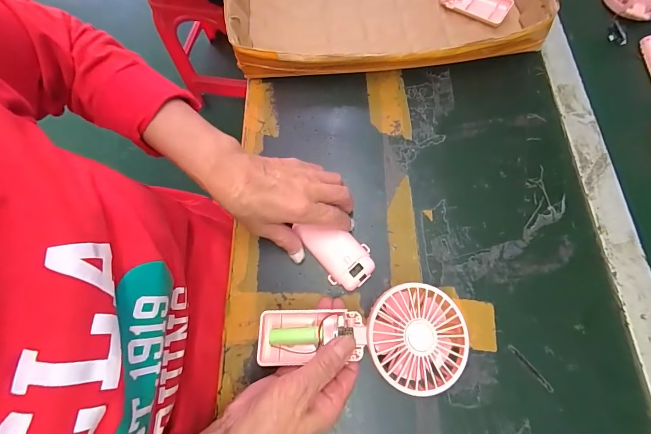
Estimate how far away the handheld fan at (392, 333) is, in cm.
29.6
